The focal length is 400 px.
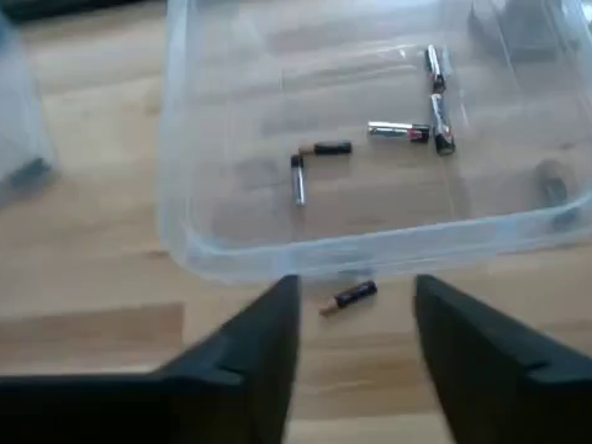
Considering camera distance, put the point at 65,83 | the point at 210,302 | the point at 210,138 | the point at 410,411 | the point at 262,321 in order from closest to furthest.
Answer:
1. the point at 262,321
2. the point at 410,411
3. the point at 210,302
4. the point at 210,138
5. the point at 65,83

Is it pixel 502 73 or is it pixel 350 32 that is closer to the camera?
pixel 502 73

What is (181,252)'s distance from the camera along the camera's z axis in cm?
33.9

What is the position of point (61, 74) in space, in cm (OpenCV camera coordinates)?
(-24.5, -15.5, 43.7)

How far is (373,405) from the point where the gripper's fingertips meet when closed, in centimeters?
19.6

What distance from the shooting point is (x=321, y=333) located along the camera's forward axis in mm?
292

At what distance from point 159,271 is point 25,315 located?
122 mm

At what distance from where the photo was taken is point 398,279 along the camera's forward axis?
29.3 cm

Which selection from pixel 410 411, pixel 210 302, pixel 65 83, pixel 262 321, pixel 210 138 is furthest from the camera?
pixel 65 83

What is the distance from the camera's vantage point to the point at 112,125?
0.400 metres

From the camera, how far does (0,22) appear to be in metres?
0.471

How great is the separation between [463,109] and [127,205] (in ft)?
0.989

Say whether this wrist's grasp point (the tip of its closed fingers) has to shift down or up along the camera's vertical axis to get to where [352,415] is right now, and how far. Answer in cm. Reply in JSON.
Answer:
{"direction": "down", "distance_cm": 11.2}

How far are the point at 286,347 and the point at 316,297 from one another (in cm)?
22.2

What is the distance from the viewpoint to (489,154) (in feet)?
1.017

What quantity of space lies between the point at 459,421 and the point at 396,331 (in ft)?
0.689

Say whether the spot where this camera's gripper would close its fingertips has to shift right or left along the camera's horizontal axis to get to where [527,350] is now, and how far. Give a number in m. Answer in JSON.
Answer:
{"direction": "right", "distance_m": 0.019}

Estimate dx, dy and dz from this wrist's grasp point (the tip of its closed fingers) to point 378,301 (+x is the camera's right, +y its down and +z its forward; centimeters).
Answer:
(4.2, 3.9, 18.3)

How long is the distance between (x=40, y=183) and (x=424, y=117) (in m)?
0.359

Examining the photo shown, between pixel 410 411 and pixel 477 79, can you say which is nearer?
pixel 410 411

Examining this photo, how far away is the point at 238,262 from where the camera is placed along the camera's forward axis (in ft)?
1.067

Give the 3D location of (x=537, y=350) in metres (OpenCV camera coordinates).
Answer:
(0.039, 0.021, 0.062)

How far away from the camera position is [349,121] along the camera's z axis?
13.63 inches

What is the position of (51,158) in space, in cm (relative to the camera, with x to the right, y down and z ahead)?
(-23.5, -6.1, 40.2)

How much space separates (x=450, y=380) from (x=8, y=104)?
512 mm

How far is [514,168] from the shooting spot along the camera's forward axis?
302 mm

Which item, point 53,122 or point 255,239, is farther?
point 53,122
